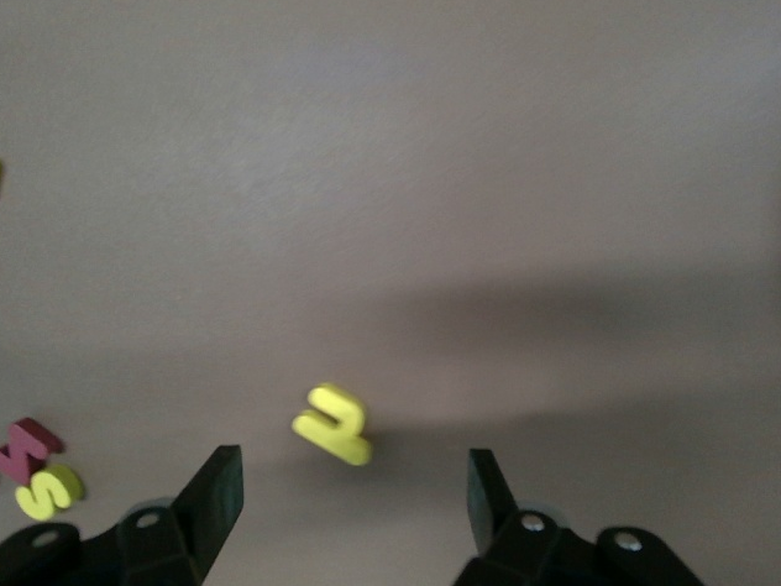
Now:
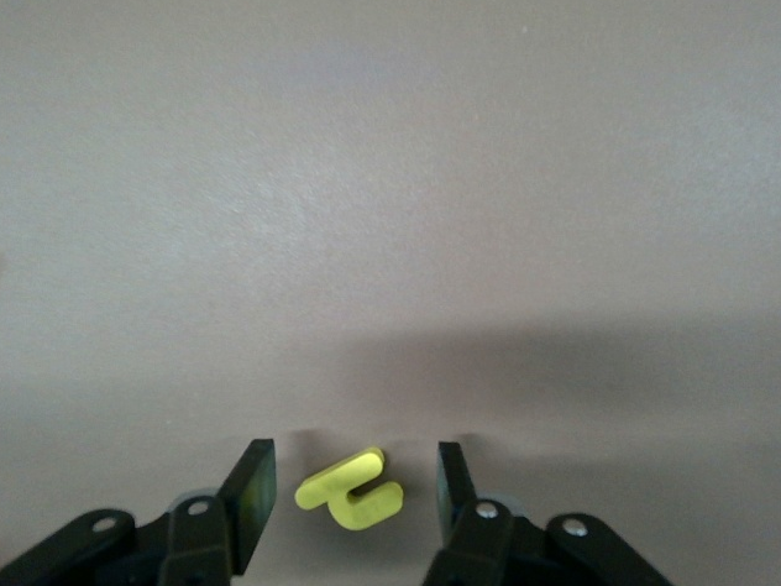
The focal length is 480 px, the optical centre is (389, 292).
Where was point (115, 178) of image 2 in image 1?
[108, 84]
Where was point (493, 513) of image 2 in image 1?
on the gripper
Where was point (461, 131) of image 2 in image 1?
[415, 24]
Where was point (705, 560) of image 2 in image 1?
[630, 394]
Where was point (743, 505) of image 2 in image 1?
[663, 347]
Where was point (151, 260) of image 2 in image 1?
[146, 158]
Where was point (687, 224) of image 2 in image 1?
[620, 101]
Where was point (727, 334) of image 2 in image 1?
[653, 200]
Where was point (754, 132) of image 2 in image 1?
[682, 11]
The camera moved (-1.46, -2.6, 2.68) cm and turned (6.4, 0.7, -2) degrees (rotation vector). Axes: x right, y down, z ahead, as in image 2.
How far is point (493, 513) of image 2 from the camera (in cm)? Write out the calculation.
Match in image 1: it moves with the camera, so can't triangulate
Depth ≈ 11.2 cm
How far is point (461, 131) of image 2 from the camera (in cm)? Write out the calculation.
Match in image 1: (415, 24)
Lens distortion: small
Without the rotation = (415, 24) rotated by (-6.4, -0.7, 2) degrees = (416, 91)
Shift in x = 416 − 461 = -45 px
Pixels from centre = 416 − 389 = 27 px
Depth = (focal length × move right − pixels from centre × move ahead) / shift = (480 × (-1.46) − 27 × 2.68) / (-45) = (-700.8 − 72.36) / (-45) = -773.16 / (-45) = 17.2 cm
